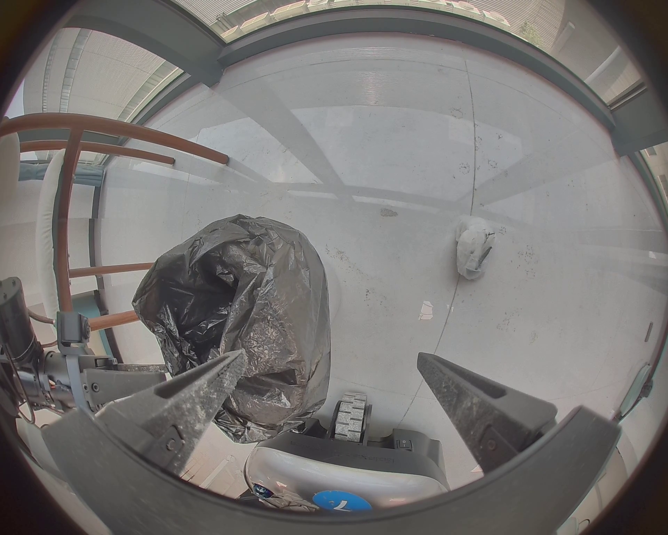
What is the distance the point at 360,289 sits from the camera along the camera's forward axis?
0.350 meters

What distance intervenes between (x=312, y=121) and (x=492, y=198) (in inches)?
15.43

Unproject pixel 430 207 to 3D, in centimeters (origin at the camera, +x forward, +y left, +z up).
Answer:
(29.1, -17.5, 11.0)

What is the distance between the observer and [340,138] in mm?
311

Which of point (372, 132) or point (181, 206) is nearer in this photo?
point (372, 132)

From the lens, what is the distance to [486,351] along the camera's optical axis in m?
0.294

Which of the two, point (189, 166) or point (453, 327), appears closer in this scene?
point (453, 327)

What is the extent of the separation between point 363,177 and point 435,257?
199 mm

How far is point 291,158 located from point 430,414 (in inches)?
27.21

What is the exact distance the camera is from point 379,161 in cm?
30.0

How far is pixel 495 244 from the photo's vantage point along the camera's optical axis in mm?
265

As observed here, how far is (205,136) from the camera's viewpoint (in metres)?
0.393

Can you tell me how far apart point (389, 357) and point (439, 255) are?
23.2 cm

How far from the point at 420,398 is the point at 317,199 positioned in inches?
19.93

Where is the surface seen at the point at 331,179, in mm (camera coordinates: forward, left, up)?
(329, 4, 173)

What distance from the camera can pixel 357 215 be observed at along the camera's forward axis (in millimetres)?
328

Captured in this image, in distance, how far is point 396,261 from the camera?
324 millimetres

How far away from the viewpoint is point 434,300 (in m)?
0.314

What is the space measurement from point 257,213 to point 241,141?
206mm

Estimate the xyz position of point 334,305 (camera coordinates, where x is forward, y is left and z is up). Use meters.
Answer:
(0.372, -0.002, -0.078)

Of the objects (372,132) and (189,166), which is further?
(189,166)
